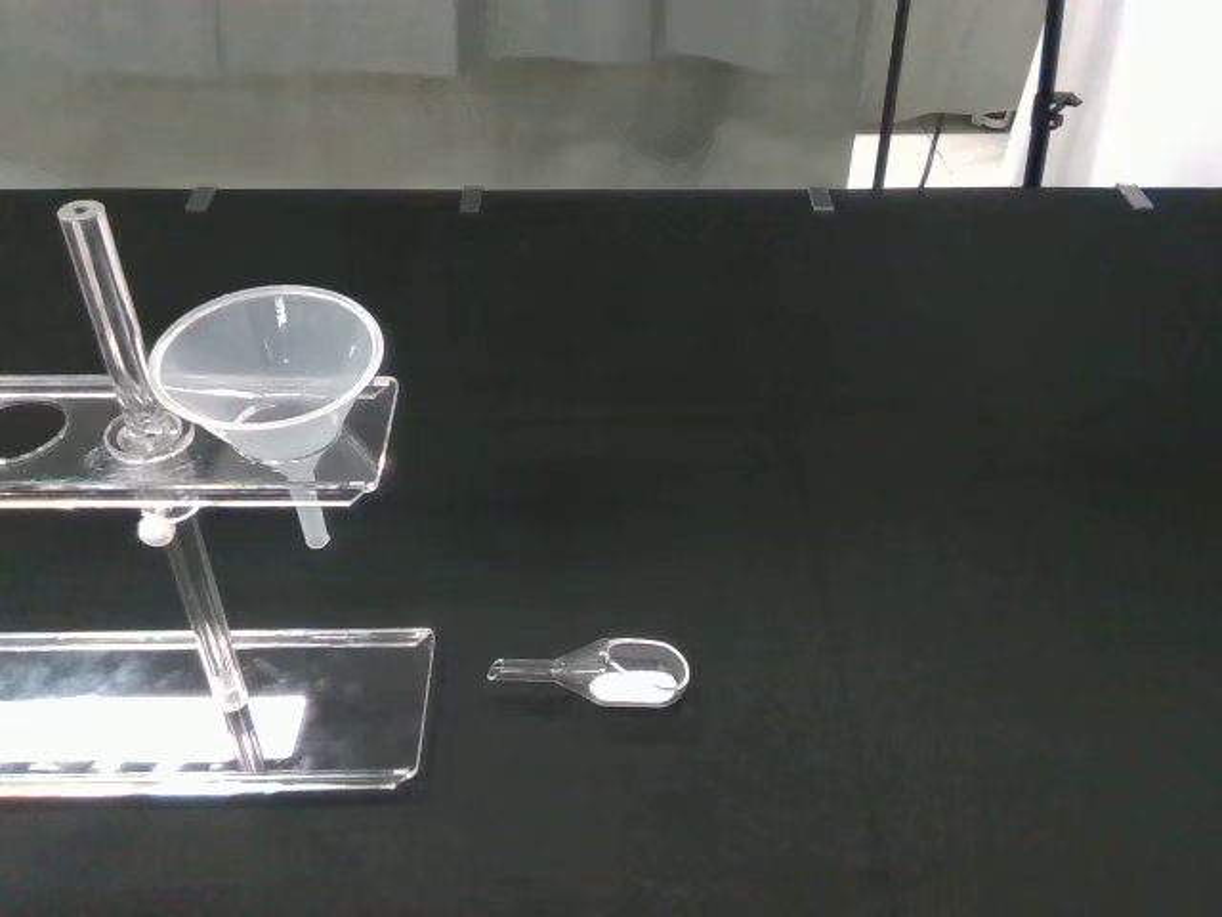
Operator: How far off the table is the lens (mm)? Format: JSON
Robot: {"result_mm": 494}
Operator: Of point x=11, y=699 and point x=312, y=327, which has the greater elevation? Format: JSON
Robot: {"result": "point x=312, y=327"}
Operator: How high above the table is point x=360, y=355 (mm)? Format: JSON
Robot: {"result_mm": 220}
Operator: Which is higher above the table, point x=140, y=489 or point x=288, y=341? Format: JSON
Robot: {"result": "point x=288, y=341"}
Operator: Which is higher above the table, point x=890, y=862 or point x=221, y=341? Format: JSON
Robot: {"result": "point x=221, y=341"}
